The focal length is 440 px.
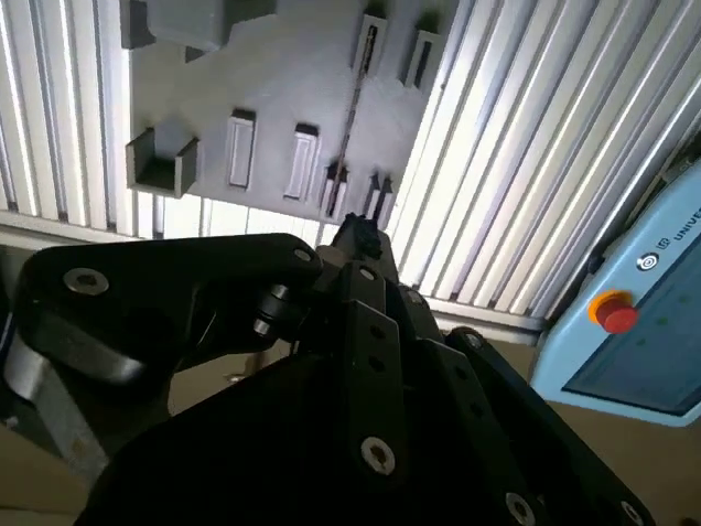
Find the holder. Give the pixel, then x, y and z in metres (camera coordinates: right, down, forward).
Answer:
(284, 87), at (-0.046, -0.124, 0.308)

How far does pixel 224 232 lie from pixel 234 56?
14.5 cm

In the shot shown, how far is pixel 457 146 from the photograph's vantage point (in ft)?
1.11

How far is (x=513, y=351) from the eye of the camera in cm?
46.0

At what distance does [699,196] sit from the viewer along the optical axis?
1.046ft

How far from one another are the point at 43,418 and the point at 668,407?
56.7cm

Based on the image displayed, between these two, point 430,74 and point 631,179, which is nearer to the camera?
point 430,74

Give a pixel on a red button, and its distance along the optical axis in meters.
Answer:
[614,312], 0.354 meters

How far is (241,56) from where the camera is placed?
11.67 inches

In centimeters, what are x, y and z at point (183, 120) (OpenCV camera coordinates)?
(-12.3, -10.5, 32.0)

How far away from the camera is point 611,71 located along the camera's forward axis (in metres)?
0.31

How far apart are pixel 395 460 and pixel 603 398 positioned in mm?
474

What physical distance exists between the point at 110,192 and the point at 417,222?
0.846 ft

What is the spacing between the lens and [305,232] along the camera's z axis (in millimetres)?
379

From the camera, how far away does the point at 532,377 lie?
0.42 m

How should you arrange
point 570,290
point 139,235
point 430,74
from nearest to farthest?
point 430,74
point 139,235
point 570,290

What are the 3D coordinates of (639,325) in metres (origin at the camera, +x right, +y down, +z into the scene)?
(0.264, 0.057, 0.395)

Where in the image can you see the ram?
(348,120)

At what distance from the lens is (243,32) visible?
0.947 ft

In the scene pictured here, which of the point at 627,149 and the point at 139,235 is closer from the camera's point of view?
the point at 627,149
